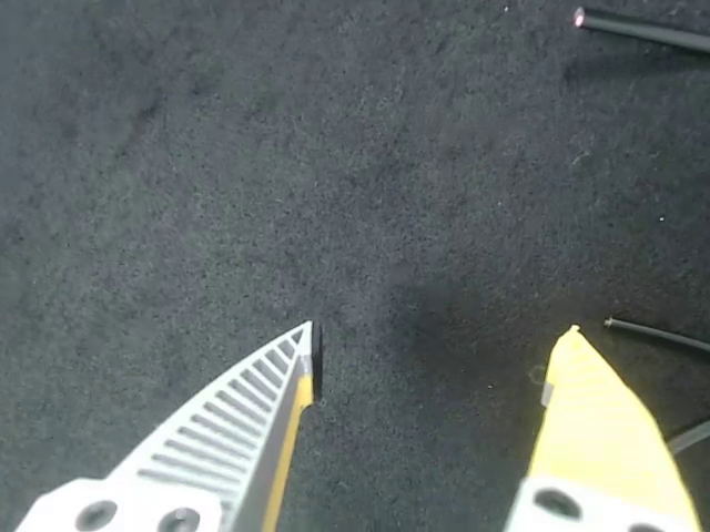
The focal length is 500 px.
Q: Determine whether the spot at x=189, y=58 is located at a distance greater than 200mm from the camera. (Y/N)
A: N
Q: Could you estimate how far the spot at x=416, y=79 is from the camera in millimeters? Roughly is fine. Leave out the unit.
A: 149
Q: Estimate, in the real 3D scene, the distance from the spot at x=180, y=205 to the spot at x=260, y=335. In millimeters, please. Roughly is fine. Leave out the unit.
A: 48
